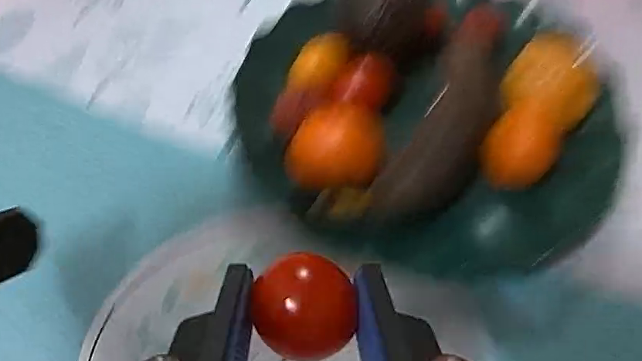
Sliding the green plate seen at x=491, y=231 over to the orange seen at x=337, y=148 would move it in the image in this vertical direction: up.
Carrying the orange seen at x=337, y=148 to the green plate seen at x=491, y=231 means a horizontal move to the right in the frame.
Left/right direction to push the yellow fruit seen at x=547, y=74 to the orange seen at x=337, y=148: left.
Along the image's vertical axis, the green plate seen at x=491, y=231 is displaced from the yellow fruit seen at x=547, y=74 in this direction: down.
